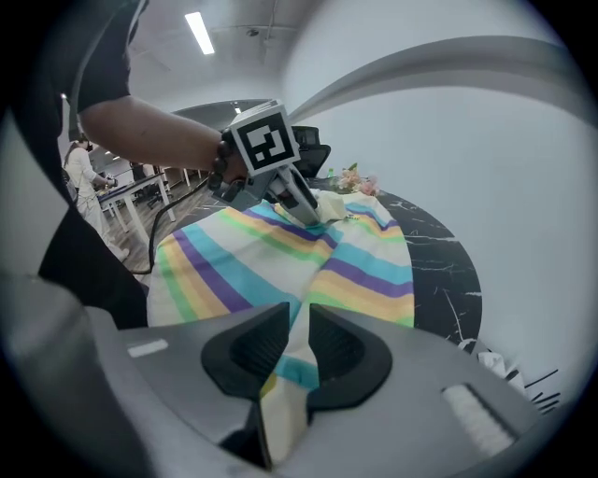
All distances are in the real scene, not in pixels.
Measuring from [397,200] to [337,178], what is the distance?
0.26 metres

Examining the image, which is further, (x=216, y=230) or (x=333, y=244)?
(x=216, y=230)

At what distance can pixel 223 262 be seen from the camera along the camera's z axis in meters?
0.21

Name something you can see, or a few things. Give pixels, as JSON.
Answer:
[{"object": "hem", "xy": [279, 382]}]

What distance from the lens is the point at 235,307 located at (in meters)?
0.15

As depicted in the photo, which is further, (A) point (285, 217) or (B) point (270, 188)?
(A) point (285, 217)

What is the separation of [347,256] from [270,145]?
0.572 ft

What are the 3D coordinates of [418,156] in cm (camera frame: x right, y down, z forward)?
(64.0, -43.4, 59.1)

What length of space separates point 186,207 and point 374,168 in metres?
2.95

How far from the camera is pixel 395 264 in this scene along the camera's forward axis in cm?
18.8

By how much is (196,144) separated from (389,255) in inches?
12.83

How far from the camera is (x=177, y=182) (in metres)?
3.42

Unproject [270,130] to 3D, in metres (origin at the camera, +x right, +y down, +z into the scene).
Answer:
(-0.035, -0.114, 0.131)

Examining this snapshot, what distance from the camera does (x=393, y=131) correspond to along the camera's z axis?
685 mm

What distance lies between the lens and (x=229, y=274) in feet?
0.62

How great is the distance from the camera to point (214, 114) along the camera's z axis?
9.872 ft

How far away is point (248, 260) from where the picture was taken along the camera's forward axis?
0.21m

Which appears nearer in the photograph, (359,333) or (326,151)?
(359,333)
